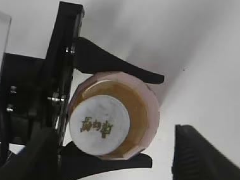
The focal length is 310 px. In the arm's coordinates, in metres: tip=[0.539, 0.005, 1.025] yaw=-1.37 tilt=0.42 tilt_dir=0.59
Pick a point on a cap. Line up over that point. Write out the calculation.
Cap: at (100, 125)
Going straight down, the gripper lands at: (127, 130)
Gap right in the image ~ -0.014 m
Gap up in the image ~ 0.003 m
Image right, in the arm's axes = (cos(yaw), sin(yaw)) = (cos(-1.37), sin(-1.37)) = (0.199, -0.980)
Image up, in the arm's axes = (-sin(yaw), cos(yaw)) = (0.980, 0.199)
Move = gap right * image right + gap up * image up = -0.014 * (0.199, -0.980) + 0.003 * (0.980, 0.199) = (0.000, 0.014) m
New position = tip + move = (0.539, 0.005) + (0.000, 0.014) = (0.539, 0.019) m
Distance to move = sqrt(0.000**2 + 0.014**2) = 0.014 m
Lined up to begin with (within 0.02 m)? 0.014 < 0.02, so yes
